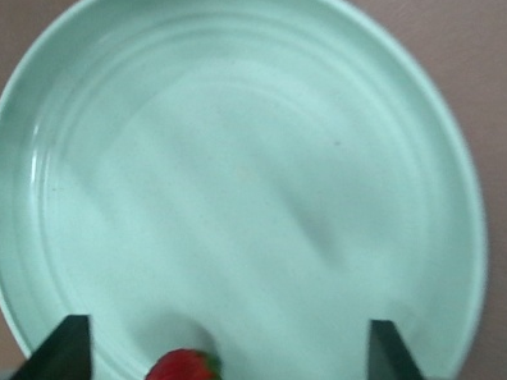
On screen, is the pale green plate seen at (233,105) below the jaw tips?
No.
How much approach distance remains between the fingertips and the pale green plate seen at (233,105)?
About 1.5 inches, forward only.
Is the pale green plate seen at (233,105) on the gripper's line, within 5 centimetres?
no
